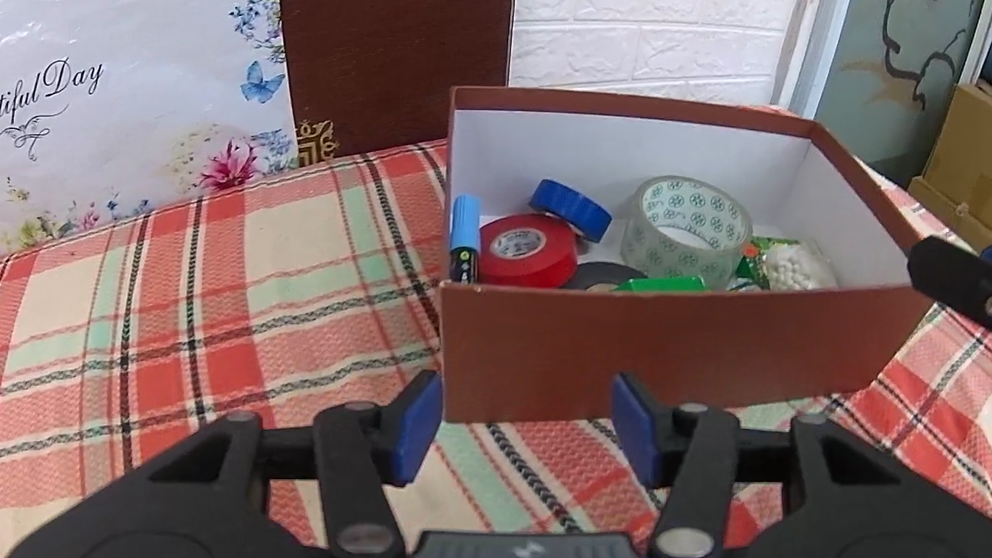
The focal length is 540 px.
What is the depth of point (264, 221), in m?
0.365
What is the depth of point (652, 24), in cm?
56.0
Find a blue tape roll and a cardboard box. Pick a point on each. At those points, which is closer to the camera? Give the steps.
Blue tape roll: at (552, 198), depth ≈ 34.5 cm
Cardboard box: at (520, 352), depth ≈ 22.8 cm
Comparison: 22.8 < 34.5
Closer to the camera: cardboard box
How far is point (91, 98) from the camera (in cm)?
30.1
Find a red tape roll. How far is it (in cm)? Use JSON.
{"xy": [528, 251], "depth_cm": 33.0}
